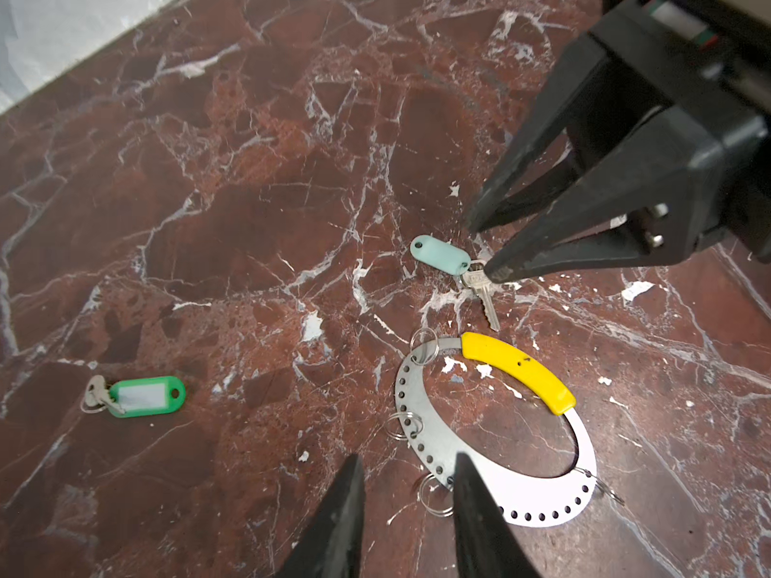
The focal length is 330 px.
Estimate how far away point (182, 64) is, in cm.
33.3
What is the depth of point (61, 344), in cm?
22.7
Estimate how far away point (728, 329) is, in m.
0.236
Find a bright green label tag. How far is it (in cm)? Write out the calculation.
Location: (154, 396)
Edge pixels: (113, 400), (185, 393)
Size in the image = sqrt((185 - 113)**2 + (400 - 393)**2) = 72 px
Physical size ~ 4.4 cm
Distance from the camera = focal length * physical size / size in the image = 330 * 4.4 / 72 = 20.2 cm
